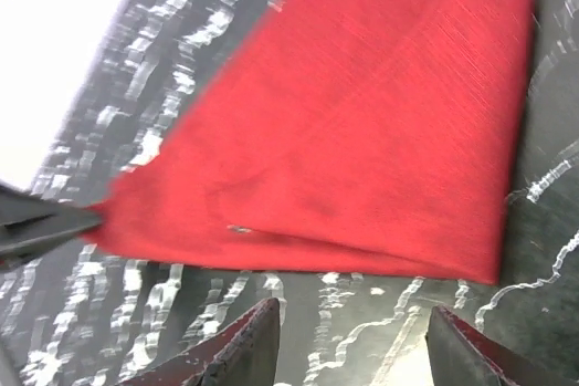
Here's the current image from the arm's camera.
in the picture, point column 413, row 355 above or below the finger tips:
Below.
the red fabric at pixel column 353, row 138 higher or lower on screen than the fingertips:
Higher.
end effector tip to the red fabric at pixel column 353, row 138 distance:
17 cm.
